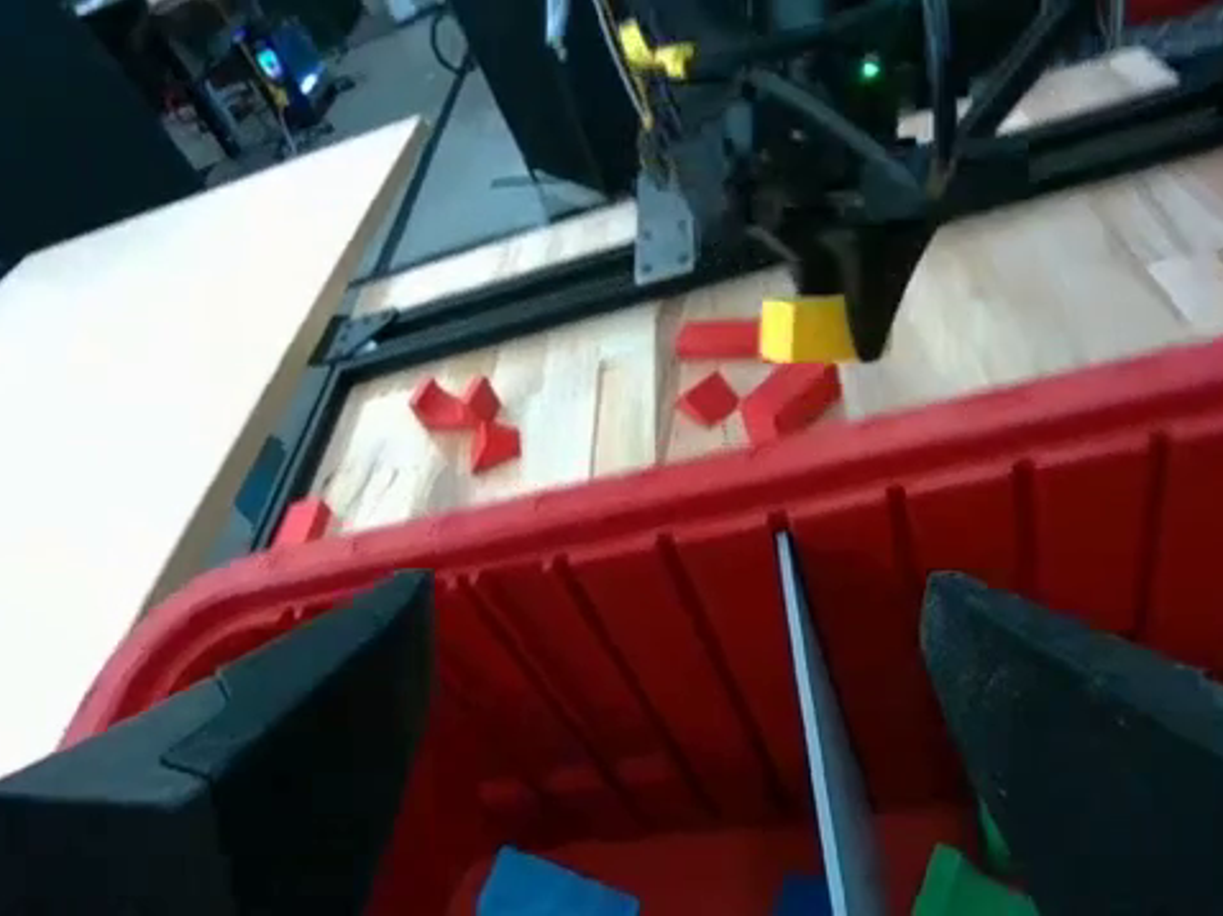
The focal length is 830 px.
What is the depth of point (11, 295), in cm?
119.8
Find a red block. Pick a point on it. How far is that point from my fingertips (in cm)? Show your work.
Where the fingertips would meet: pixel (683, 607), depth ≈ 11.0 cm
Red block: pixel (799, 390), depth ≈ 51.6 cm
Ahead = object depth - fingertip depth = 51.6 - 11.0 = 40.6 cm
Right of the fingertips ≈ 11.0 cm
Down from the fingertips ≈ -6.4 cm
Straight-line distance = √(ahead² + right² + down²) = √(40.6² + 11.0² + (-6.4)²) = 42.5 cm
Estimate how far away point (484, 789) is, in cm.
35.1
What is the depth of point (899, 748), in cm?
30.9
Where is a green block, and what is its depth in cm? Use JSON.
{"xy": [947, 876], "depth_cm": 30.3}
